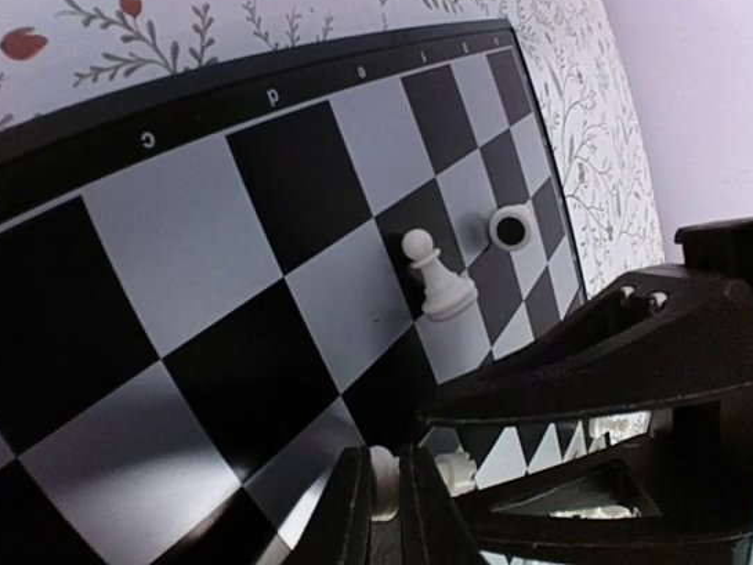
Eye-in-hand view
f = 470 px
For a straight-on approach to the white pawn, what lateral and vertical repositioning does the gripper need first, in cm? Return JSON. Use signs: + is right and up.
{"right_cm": 1.7, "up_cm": 1.9}

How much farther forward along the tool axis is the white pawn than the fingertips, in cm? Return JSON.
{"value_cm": 4.0}

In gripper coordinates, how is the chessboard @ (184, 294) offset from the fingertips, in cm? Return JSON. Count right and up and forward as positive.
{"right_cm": -3.7, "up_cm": 4.2, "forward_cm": 0.4}

